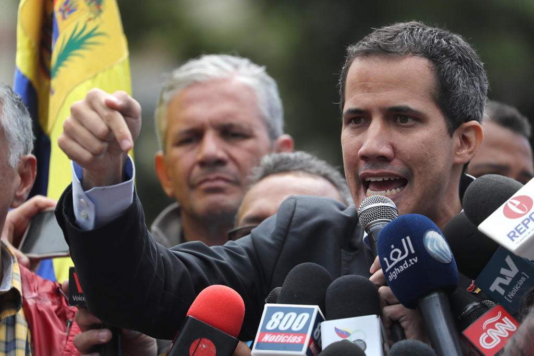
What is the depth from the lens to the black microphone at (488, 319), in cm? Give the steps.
Opposite edges: (452, 294), (505, 344)
Real span parallel to the image plane ≈ 18.5 cm
Apparent span = √((505 - 452)² + (344 - 294)²) = 73 px
Focal length ≈ 1640 px
Depth = focal length × real span / apparent span = 1640 × 18.5 / 73 = 415.6 cm
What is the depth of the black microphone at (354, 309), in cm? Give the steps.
Opposite edges: (367, 278), (367, 355)
Real span parallel to the image plane ≈ 19.7 cm
Apparent span = 355 - 278 = 77 px
Depth = focal length × real span / apparent span = 1640 × 19.7 / 77 = 419.6 cm
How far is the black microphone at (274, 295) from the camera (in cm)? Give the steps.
Opposite edges: (281, 287), (266, 303)
Real span parallel to the image plane ≈ 6.7 cm
Apparent span = √((281 - 266)² + (303 - 287)²) = 22 px
Depth = focal length × real span / apparent span = 1640 × 6.7 / 22 = 499.5 cm
